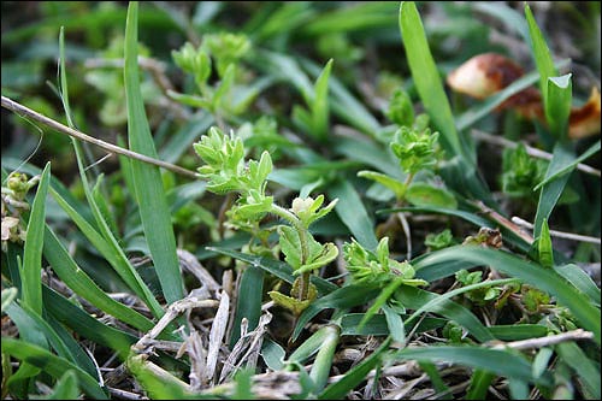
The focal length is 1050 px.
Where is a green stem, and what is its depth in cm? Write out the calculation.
Location: (301, 240)
Opposite edges: (283, 207), (306, 298)
Size in pixels = sqrt((306 - 283)^2 + (298 - 207)^2) = 94 px
Real size ≈ 2.4 cm
Distance from the camera = focal length * real size / size in pixels = 1050 * 2.4 / 94 = 26.8 cm
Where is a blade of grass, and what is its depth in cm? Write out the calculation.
Location: (96, 210)
Opposite edges: (60, 31), (157, 316)
Size in pixels = sqrt((157 - 60)^2 + (316 - 31)^2) = 301 px
Real size ≈ 8.0 cm
Distance from the camera = focal length * real size / size in pixels = 1050 * 8.0 / 301 = 27.9 cm
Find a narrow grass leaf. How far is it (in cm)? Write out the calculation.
Location: (477, 360)
Opposite edges: (397, 352), (549, 378)
Size in pixels = sqrt((549 - 397)^2 + (378 - 352)^2) = 154 px
Real size ≈ 3.6 cm
Distance from the camera = focal length * real size / size in pixels = 1050 * 3.6 / 154 = 24.5 cm
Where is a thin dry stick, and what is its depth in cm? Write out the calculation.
Location: (546, 340)
Opposite edges: (491, 347), (592, 334)
Size in pixels = sqrt((592 - 491)^2 + (347 - 334)^2) = 102 px
Real size ≈ 2.5 cm
Distance from the camera = focal length * real size / size in pixels = 1050 * 2.5 / 102 = 25.7 cm
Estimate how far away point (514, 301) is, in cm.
28.2
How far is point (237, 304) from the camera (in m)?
0.286
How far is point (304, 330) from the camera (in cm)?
28.6
